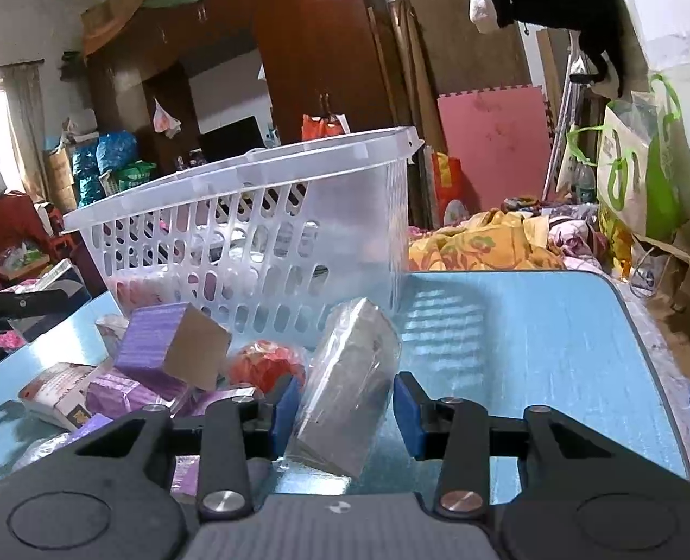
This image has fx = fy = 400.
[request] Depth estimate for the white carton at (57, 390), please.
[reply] 211 mm.
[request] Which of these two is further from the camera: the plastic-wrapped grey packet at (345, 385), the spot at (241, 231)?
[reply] The spot at (241, 231).
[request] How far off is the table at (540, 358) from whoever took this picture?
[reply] 212 mm.
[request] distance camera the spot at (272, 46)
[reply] 2285 mm.
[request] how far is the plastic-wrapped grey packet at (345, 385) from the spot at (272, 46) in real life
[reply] 2697 mm.
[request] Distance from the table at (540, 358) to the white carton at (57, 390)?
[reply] 304 mm.
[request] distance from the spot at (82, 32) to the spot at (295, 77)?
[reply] 2519 mm.
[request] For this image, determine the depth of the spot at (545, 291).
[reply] 285 mm.
